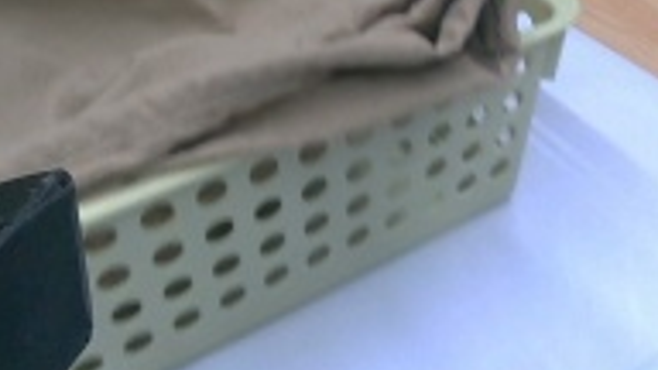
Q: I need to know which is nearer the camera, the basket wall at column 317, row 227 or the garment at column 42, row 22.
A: The basket wall.
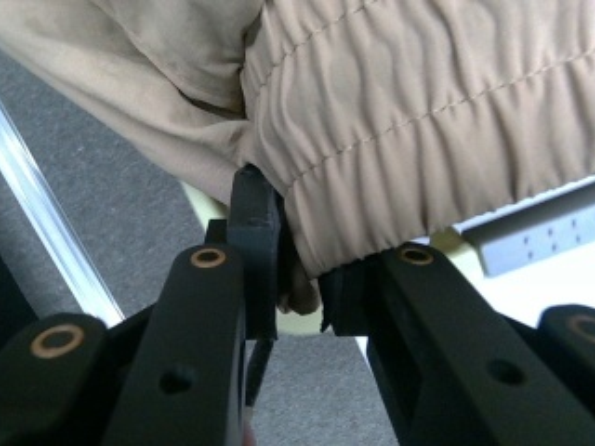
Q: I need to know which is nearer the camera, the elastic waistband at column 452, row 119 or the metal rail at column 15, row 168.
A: The elastic waistband.
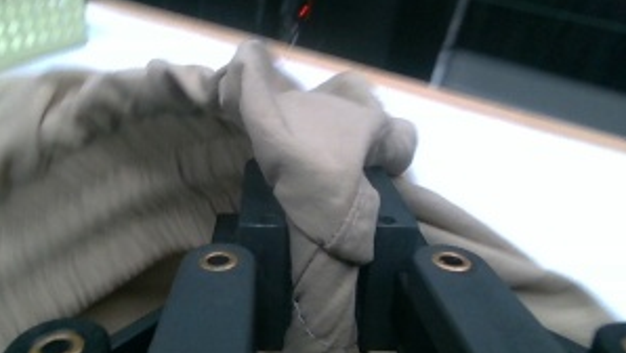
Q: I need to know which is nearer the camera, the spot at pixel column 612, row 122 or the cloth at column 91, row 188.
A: The cloth at column 91, row 188.
